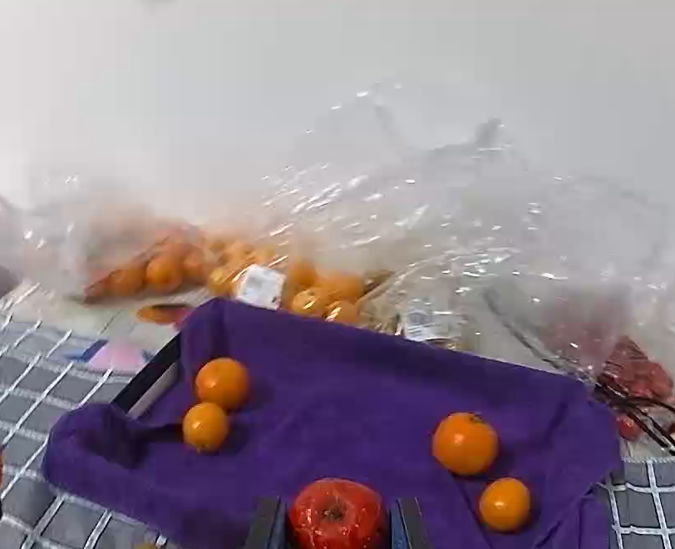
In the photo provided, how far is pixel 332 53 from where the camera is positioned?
0.485 m

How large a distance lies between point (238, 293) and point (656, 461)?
40.6 centimetres

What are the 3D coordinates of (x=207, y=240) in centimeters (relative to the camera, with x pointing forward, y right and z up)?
(53.8, -13.8, 3.9)

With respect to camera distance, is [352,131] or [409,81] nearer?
[352,131]

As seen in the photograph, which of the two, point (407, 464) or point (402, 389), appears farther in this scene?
point (402, 389)

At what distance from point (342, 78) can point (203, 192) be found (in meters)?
0.208

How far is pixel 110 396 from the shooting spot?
37.1 cm

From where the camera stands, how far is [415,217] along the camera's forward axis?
0.463 metres

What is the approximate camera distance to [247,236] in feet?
1.661

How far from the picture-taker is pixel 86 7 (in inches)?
20.17

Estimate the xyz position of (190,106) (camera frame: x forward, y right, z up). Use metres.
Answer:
(0.542, -0.161, 0.195)

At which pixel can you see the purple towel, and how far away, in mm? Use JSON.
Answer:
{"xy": [354, 399], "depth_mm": 384}

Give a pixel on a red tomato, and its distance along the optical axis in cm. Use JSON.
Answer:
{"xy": [337, 522], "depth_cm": 9.6}

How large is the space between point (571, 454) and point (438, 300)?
170mm

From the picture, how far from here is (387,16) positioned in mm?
455

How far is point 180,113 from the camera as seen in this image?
1.799ft

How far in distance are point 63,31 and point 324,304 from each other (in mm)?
485

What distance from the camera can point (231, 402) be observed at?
1.166 feet

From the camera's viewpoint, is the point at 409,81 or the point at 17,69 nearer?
the point at 409,81
